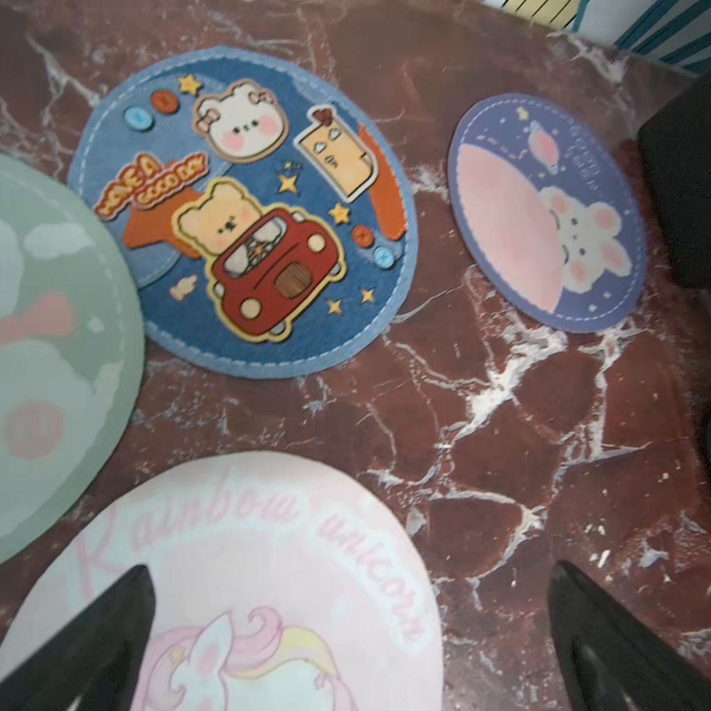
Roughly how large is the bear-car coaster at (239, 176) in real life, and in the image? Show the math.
True size: about 18.1 cm
Opposite edges: (174, 57), (334, 365)
Apparent size = sqrt((334 - 174)^2 + (365 - 57)^2) = 347 px
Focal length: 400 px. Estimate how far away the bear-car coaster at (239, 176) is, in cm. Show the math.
Depth = focal length * true size / apparent size = 400 * 18.1 / 347 = 20.9 cm
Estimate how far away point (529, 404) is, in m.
0.24
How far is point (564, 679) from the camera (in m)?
0.09
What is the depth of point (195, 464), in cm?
17.6
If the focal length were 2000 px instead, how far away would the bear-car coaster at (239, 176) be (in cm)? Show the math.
Depth = focal length * true size / apparent size = 2000 * 18.1 / 347 = 104.3 cm
